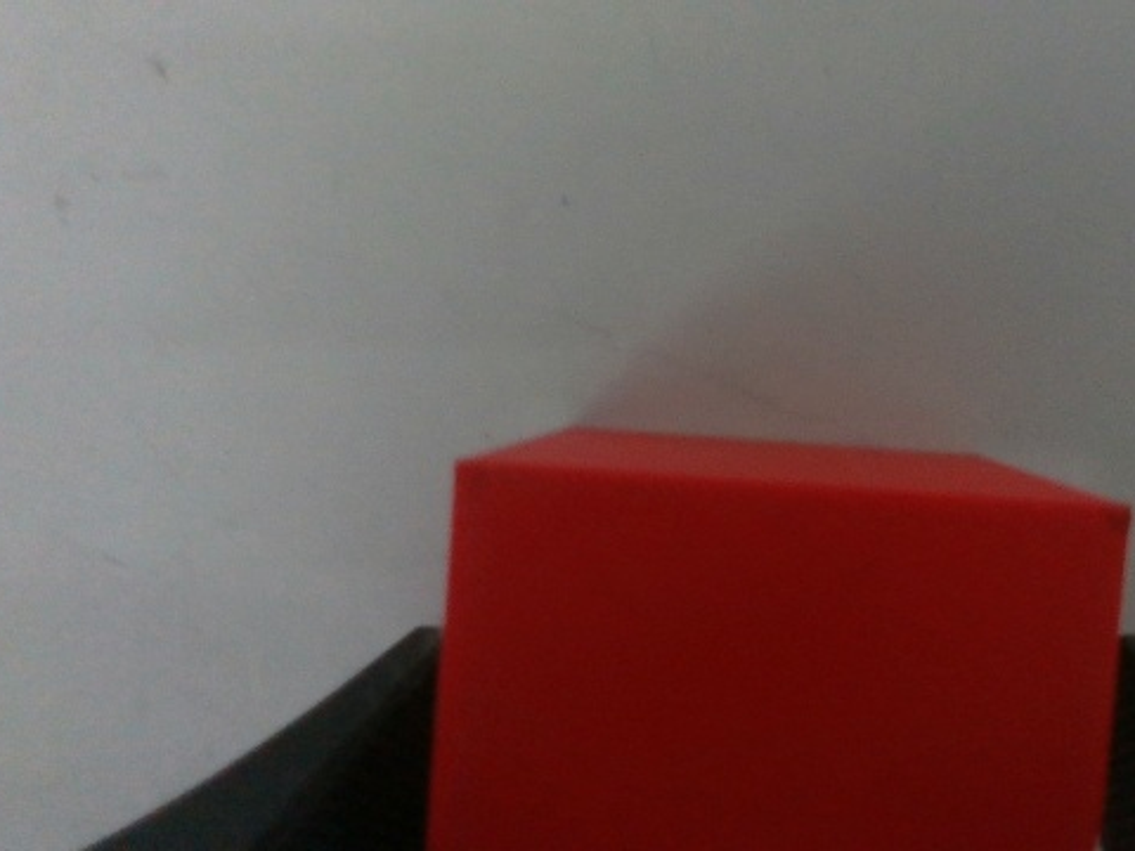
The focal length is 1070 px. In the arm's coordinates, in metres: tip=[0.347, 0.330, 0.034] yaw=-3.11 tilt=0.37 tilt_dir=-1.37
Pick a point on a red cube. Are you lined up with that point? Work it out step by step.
Red cube: pixel (781, 639)
Spot straight below the gripper: (783, 708)
Gap right in the picture ~ 0.000 m
Gap up in the picture ~ 0.012 m
Picture right, in the arm's axes = (cos(yaw), sin(yaw)) = (cos(-3.11), sin(-3.11)) = (-1.000, -0.032)
Picture up, in the arm's axes = (-sin(yaw), cos(yaw)) = (0.032, -1.000)
Move = gap right * picture right + gap up * picture up = 0.000 * (-1.000, -0.032) + 0.012 * (0.032, -1.000) = (0.000, -0.012) m
Target = tip + move = (0.347, 0.330) + (0.000, -0.012) = (0.347, 0.318) m
Length of the move = sqrt(0.000**2 + (-0.012)**2) = 0.012 m
Lined up (within 0.02 m)? 0.012 < 0.02, so yes
